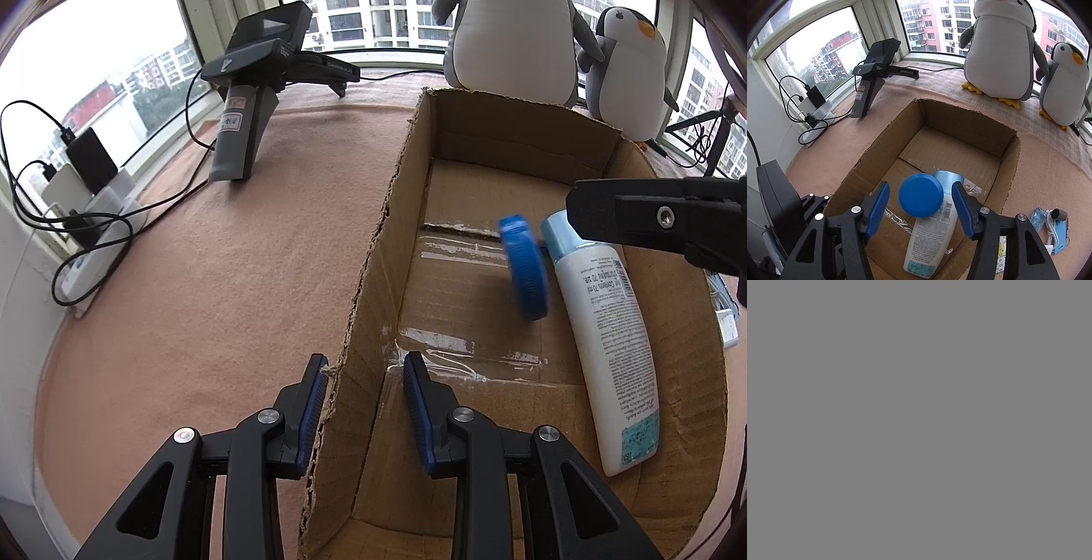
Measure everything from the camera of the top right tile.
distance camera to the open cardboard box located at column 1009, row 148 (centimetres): 15.7
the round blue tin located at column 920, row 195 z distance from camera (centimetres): 12.3
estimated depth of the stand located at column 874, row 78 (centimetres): 27.4
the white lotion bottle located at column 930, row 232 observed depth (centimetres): 12.8
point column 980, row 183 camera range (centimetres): 17.2
